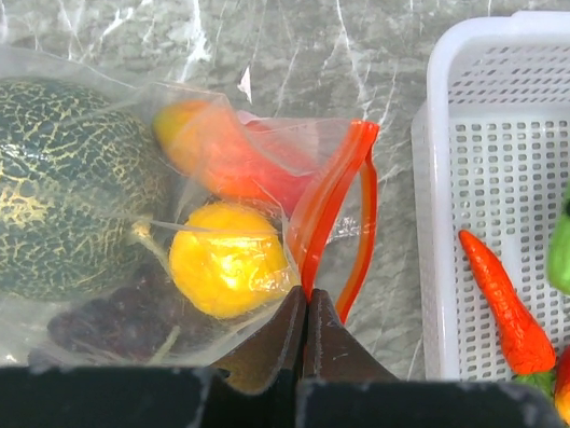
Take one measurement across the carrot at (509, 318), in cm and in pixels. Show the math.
True size ≈ 14.3 cm
Edge pixels: (460, 231), (540, 372)
Size in the image = √((540 − 460)² + (372 − 231)²) = 162 px
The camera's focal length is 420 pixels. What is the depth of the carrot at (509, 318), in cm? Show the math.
Distance from the camera = focal length × true size ÷ size in the image = 420 × 14.3 ÷ 162 = 37.1 cm
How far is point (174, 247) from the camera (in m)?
0.222
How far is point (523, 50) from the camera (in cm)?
27.4
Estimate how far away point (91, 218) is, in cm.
21.2
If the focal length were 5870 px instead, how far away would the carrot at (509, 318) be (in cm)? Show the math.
Distance from the camera = focal length × true size ÷ size in the image = 5870 × 14.3 ÷ 162 = 518.2 cm
